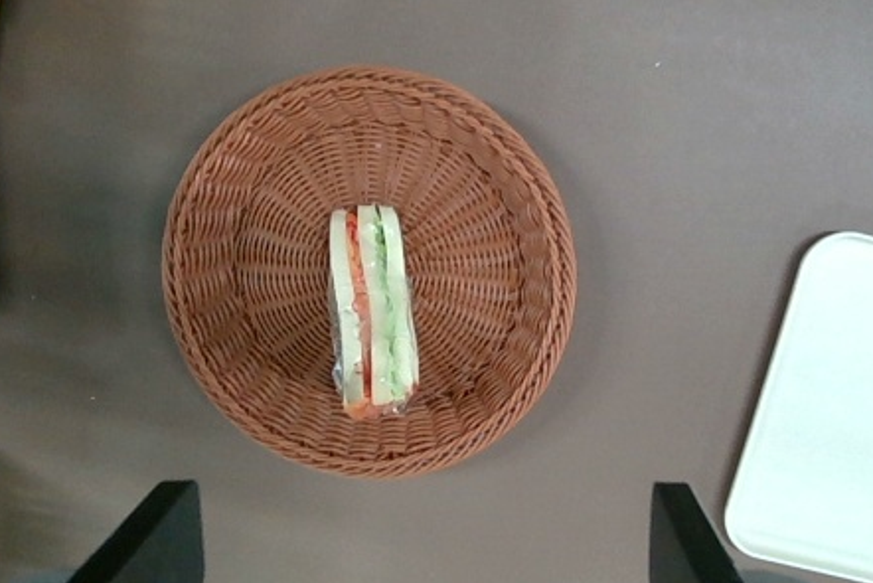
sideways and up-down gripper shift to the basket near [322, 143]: Left: 109 mm, up: 61 mm.
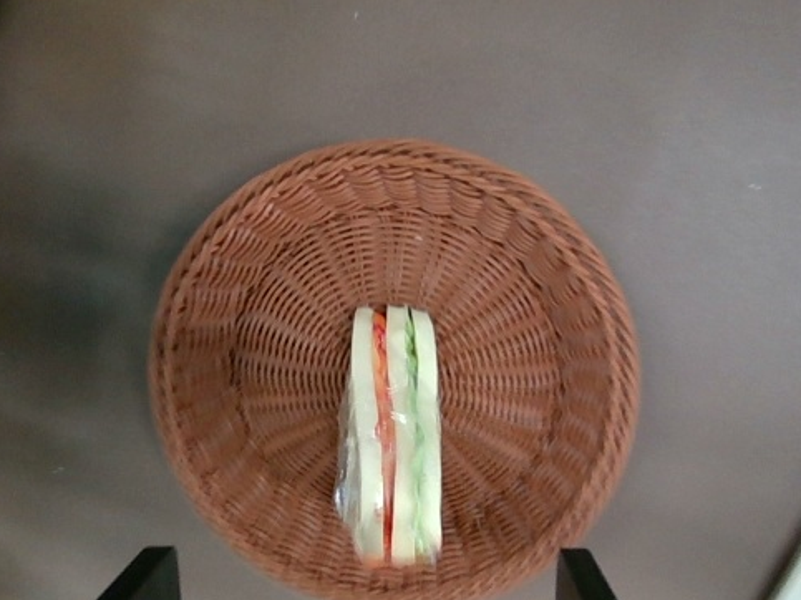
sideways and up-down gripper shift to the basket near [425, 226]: Right: 17 mm, up: 90 mm.
